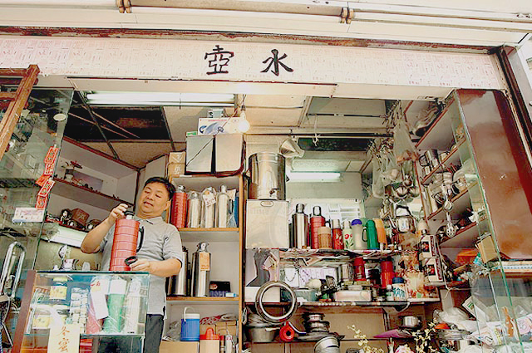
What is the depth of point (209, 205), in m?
3.721
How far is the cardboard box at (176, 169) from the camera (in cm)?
387.3
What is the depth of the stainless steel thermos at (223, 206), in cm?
369.7
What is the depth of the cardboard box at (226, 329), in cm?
347.9
